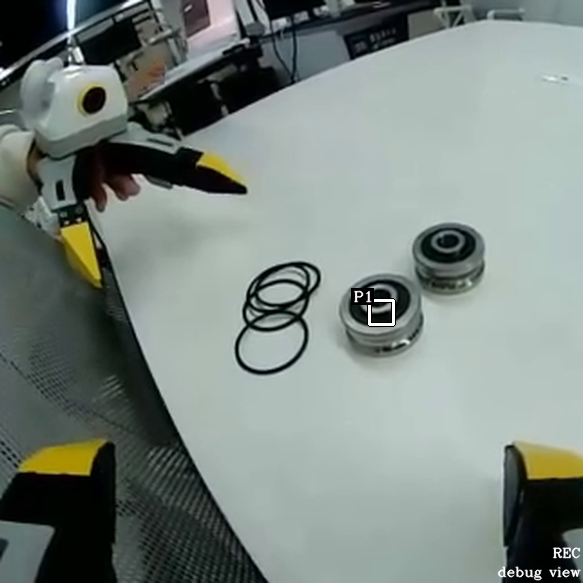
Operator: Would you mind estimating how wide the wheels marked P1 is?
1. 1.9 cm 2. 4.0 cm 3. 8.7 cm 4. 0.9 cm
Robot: 2.
